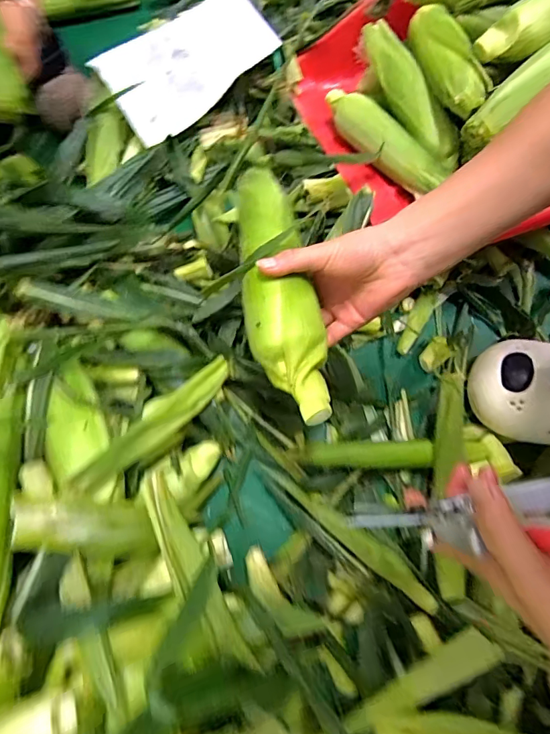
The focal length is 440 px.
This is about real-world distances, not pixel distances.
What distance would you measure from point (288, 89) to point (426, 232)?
46.0 centimetres

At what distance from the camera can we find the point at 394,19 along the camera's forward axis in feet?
2.031

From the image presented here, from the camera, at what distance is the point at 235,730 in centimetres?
34.2

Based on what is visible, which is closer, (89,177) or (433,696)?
(433,696)

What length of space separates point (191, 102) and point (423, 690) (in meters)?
0.785

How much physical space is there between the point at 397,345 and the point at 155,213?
386 mm

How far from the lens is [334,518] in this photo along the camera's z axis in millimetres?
464

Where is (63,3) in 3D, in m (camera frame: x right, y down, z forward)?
(-0.410, -0.706, 0.791)

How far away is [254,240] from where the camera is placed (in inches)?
14.39

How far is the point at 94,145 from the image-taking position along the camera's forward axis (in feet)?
2.058

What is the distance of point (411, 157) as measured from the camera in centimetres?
54.3

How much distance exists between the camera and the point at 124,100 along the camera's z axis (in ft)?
1.949

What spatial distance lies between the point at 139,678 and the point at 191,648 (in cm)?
4.7

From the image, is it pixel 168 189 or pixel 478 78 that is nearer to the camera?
pixel 478 78

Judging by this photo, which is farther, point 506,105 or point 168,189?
point 168,189

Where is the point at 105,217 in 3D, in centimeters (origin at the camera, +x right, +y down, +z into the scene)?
(-23.7, -21.1, 59.1)

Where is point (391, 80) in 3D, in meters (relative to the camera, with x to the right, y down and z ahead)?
(0.154, -0.381, 0.554)

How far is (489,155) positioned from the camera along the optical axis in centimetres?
31.9

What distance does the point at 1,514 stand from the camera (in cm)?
37.0

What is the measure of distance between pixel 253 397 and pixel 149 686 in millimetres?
279

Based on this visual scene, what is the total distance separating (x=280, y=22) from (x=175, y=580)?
77.0 cm

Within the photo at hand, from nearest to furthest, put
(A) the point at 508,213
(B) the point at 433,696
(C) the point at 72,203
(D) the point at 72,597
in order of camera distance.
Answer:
(A) the point at 508,213 < (D) the point at 72,597 < (B) the point at 433,696 < (C) the point at 72,203

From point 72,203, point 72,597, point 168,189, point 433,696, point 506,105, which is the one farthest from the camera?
point 168,189
